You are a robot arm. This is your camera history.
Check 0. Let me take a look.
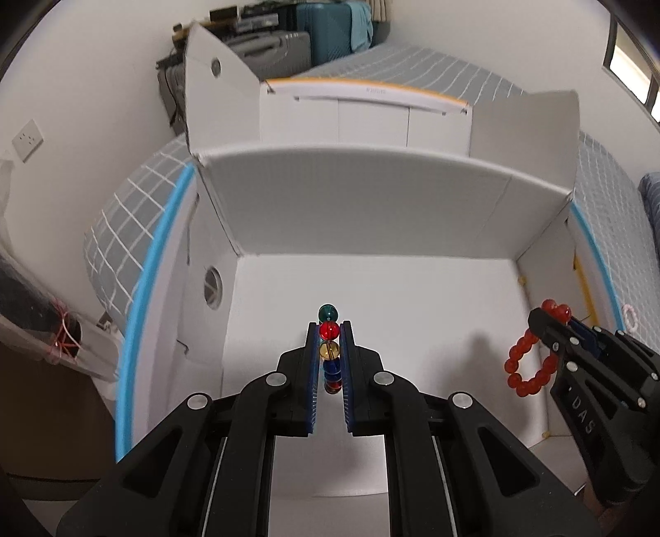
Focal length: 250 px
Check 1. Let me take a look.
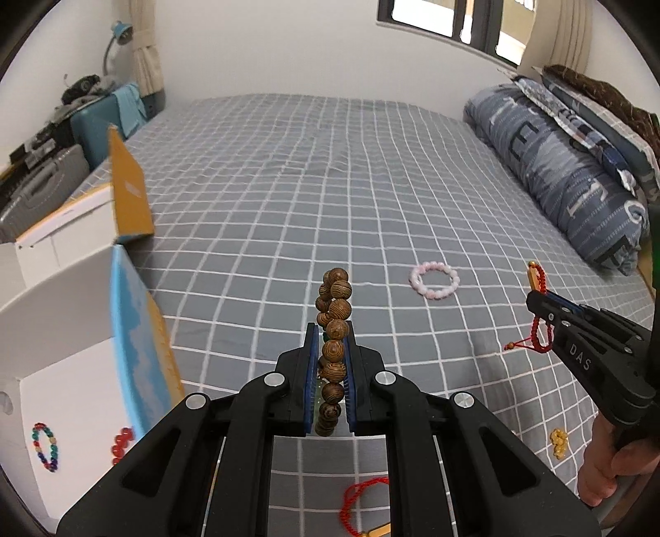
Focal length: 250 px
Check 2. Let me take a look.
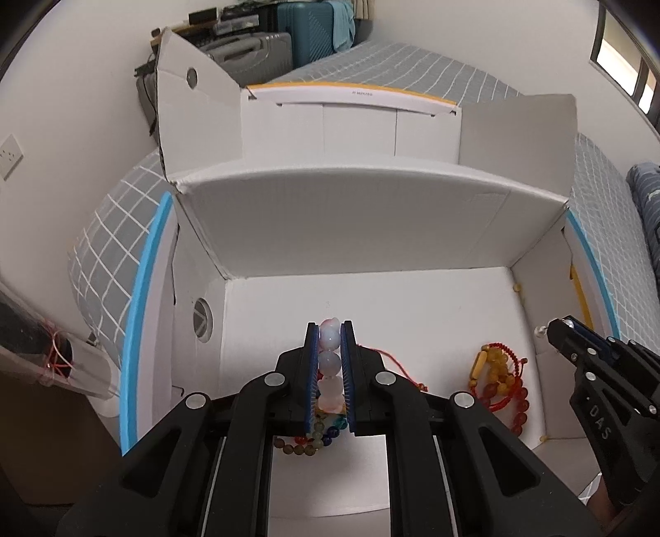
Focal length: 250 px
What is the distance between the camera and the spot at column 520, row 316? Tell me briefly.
Looks like 23 centimetres.
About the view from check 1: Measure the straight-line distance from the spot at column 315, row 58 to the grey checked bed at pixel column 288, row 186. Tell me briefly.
About 75 centimetres apart.
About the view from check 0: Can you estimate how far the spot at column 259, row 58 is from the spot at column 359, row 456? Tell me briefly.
Around 83 centimetres, point to point.
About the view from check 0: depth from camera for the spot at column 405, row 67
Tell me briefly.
About 63 centimetres.
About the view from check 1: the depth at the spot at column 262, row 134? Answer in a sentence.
Its depth is about 68 centimetres.
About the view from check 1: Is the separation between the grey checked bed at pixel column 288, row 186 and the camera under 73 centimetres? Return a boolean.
true
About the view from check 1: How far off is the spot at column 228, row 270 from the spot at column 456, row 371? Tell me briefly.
Around 30 centimetres.
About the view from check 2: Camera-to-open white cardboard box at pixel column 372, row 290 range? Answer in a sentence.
The open white cardboard box at pixel column 372, row 290 sits about 23 centimetres away.
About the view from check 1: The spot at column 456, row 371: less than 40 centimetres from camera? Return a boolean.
true
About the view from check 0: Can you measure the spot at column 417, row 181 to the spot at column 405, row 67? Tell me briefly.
Somewhere around 81 centimetres.
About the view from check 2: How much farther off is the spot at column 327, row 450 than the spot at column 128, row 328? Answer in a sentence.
The spot at column 327, row 450 sits 8 centimetres further back.
